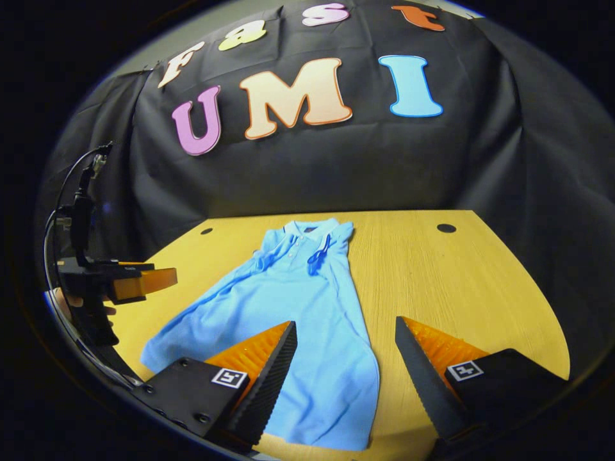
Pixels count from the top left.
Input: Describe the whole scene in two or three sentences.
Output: A light blue collared garment lies on a yellow wood-grain table, seen through a wide fisheye lens. Black gripper jaws with orange parts reach in from the bottom, and another gripper device is visible at the left. Behind the table hangs a black cloth with colourful letters on it.
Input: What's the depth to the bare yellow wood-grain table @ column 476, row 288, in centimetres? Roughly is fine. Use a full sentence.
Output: The picture puts the bare yellow wood-grain table @ column 476, row 288 at a depth of 25 cm.
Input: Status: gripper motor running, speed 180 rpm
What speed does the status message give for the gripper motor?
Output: The gripper motor speed is 180 rpm.
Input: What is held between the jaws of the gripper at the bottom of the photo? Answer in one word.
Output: Nothing
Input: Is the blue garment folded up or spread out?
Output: Spread out flat
